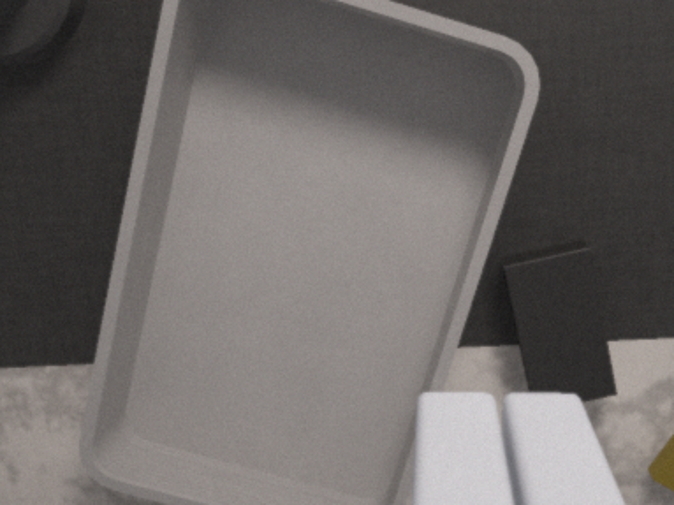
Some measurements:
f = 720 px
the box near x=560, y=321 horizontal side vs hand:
right
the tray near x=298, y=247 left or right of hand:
left
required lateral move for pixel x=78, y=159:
left
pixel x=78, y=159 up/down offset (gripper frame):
up 0.2 inches
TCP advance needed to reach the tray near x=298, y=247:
11.4 inches
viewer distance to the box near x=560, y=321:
15.4 inches
